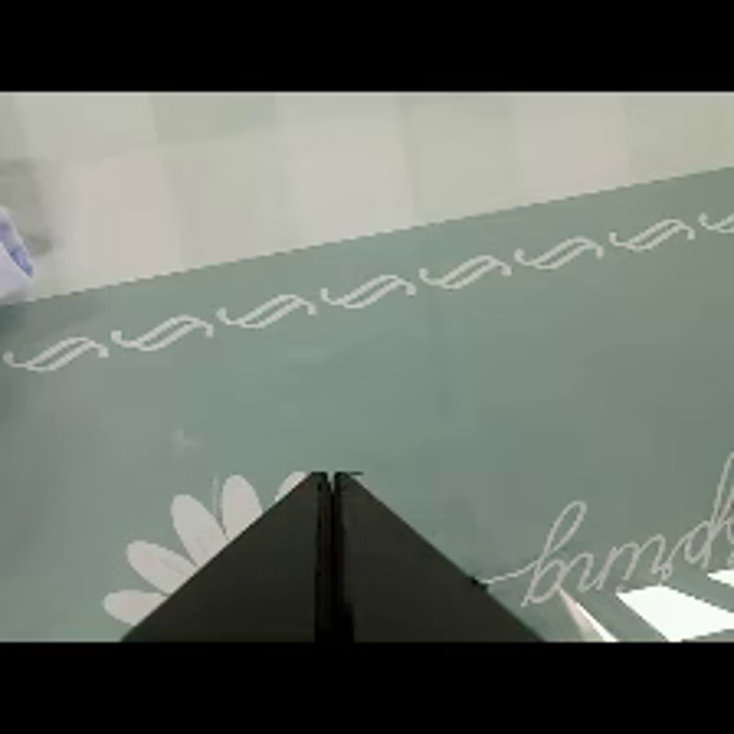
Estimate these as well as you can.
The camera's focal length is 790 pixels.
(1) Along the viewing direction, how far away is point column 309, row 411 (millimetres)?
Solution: 275 millimetres
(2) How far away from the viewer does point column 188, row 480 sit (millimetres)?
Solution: 272 millimetres
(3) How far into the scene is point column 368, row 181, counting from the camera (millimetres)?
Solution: 264 millimetres
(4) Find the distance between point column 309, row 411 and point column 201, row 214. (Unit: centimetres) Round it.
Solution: 8 centimetres
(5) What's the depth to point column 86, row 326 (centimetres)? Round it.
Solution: 26 centimetres
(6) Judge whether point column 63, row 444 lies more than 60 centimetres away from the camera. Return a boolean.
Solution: false
